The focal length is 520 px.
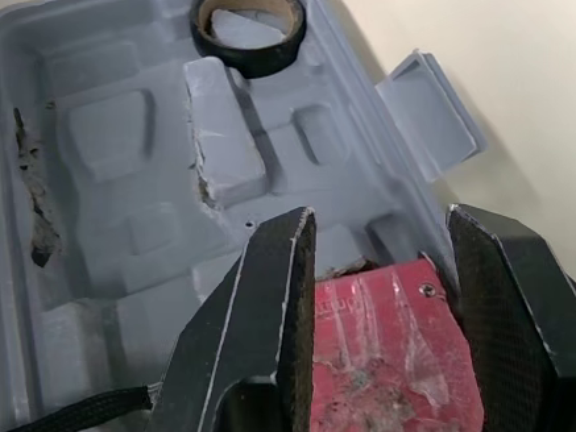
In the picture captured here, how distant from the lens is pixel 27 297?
146 mm

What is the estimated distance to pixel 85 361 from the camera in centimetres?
14.0

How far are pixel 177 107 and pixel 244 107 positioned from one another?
0.02 m

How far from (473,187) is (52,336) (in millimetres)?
131

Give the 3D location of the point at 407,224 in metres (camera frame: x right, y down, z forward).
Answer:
(0.035, 0.002, 0.148)

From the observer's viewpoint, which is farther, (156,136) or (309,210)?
(156,136)

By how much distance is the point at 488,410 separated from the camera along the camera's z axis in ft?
0.26

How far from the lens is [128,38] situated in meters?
0.19

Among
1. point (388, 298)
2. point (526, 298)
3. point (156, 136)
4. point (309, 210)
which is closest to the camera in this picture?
point (526, 298)

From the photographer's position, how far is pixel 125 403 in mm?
136

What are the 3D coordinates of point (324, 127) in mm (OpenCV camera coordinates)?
(12, -29, 166)

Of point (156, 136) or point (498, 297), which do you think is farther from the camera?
point (156, 136)

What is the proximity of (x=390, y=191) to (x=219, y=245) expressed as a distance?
5.3cm

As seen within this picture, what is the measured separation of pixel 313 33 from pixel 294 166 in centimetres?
5.2

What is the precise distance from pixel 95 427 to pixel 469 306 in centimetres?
9.8

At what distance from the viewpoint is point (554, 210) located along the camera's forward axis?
0.529ft

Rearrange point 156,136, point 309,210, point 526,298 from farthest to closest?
1. point 156,136
2. point 309,210
3. point 526,298

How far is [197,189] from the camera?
0.16 m

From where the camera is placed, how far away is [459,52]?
0.19 metres

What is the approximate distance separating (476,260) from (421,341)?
0.198 ft

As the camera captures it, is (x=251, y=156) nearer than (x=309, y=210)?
No

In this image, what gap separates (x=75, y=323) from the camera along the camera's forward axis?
14.4 centimetres

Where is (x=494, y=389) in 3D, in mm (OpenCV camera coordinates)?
(30, 25, 74)
